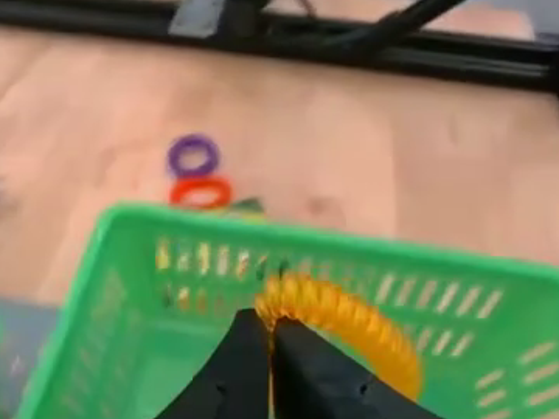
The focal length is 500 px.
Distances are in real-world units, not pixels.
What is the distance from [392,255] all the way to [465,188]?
0.354 m

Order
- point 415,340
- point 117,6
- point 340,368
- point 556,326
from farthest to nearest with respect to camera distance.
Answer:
point 117,6, point 415,340, point 556,326, point 340,368

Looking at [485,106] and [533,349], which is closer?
[533,349]

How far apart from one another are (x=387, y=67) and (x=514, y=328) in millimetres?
467

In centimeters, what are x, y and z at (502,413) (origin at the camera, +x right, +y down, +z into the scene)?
(7.3, 6.8, 17.1)

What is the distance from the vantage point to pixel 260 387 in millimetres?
69

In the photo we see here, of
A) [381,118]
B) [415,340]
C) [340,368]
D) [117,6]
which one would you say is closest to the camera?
[340,368]

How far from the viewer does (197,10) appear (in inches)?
23.78

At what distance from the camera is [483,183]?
49.7 centimetres

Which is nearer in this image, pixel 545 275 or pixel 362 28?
pixel 545 275

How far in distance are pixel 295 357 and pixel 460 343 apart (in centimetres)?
12.4

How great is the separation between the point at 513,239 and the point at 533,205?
51 millimetres

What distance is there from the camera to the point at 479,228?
460 millimetres

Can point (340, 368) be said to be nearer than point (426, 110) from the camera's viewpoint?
Yes

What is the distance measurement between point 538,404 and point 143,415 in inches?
5.17

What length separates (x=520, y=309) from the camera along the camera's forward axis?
169 mm

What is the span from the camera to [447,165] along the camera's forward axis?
0.508 m

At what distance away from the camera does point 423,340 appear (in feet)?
0.615

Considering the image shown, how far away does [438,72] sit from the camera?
595 mm

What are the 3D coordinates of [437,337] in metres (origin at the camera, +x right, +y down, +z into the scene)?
(0.056, 0.047, 0.186)

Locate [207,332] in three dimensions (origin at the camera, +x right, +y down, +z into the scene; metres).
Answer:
(-0.029, 0.049, 0.196)

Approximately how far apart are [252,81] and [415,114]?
177 mm

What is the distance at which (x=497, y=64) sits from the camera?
604 millimetres
